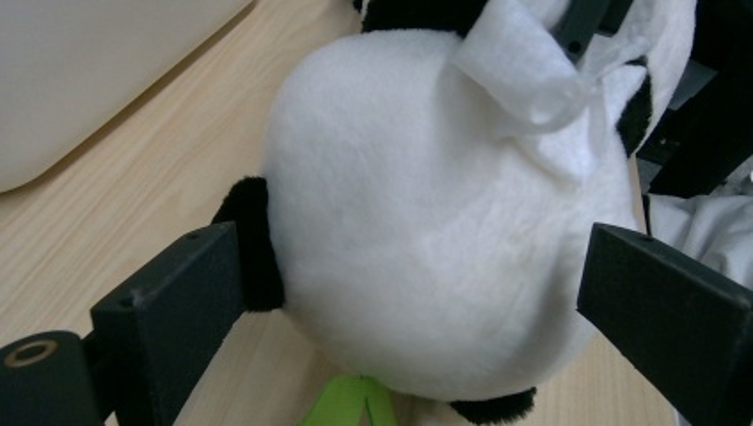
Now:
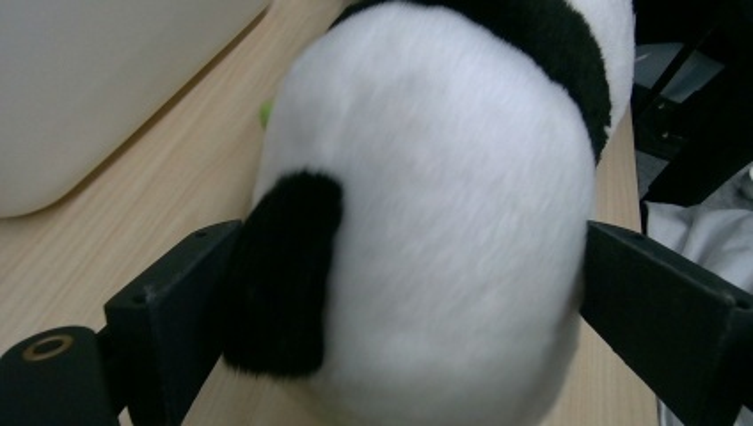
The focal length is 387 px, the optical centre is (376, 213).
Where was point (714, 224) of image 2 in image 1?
[718, 211]
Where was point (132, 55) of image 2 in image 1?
[113, 31]
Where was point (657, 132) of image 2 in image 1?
[656, 140]
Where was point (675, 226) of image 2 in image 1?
[678, 213]
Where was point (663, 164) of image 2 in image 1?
[662, 170]
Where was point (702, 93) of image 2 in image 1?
[697, 99]
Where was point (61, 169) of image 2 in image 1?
[37, 145]
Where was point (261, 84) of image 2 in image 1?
[249, 71]
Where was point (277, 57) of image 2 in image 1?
[266, 46]
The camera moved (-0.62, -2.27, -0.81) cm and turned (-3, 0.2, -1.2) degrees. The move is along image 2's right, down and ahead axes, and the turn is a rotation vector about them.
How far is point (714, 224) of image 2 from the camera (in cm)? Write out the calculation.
In image 1: (718, 211)
Lens distortion: small
Corrected for the turn = (718, 211) rotated by (3, -0.2, 1.2) degrees = (716, 198)
Disparity in y = 198 - 224 = -26 px
Pixels from centre = 198 - 213 = -15 px
Depth = (focal length · move down - pixels from centre · move ahead) / disparity = (387 · (-2.27) - (-15) · (-0.81)) / (-26) = (-878.49 - 12.15) / (-26) = -890.64 / (-26) = 34.3 cm
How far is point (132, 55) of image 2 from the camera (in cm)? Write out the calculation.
In image 1: (113, 31)
Lens distortion: small
Corrected for the turn = (113, 31) rotated by (3, -0.2, 1.2) degrees = (108, -1)
Disparity in y = -1 - 55 = -56 px
Pixels from centre = -1 - 213 = -214 px
Depth = (focal length · move down - pixels from centre · move ahead) / disparity = (387 · (-2.27) - (-214) · (-0.81)) / (-56) = (-878.49 - 173.34) / (-56) = -1051.83 / (-56) = 18.8 cm
